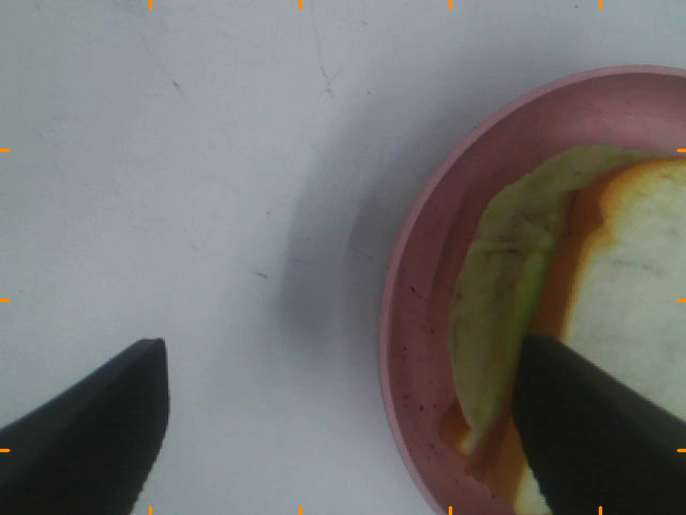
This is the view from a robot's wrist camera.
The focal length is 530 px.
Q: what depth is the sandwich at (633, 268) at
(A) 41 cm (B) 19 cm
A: B
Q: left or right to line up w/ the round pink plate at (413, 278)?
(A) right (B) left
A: A
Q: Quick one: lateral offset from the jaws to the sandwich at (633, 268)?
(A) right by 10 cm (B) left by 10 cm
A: A
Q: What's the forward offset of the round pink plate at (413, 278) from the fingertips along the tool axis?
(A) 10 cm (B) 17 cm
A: A
